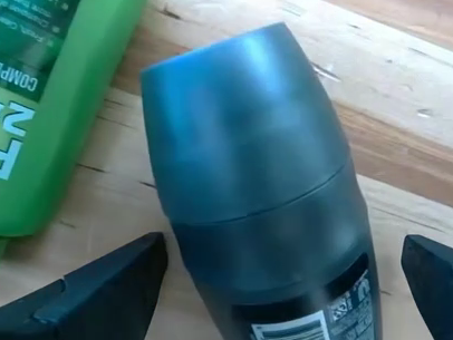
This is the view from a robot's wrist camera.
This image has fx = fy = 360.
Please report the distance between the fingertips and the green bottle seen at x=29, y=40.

85 mm

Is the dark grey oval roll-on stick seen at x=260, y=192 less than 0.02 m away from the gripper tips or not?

Nope

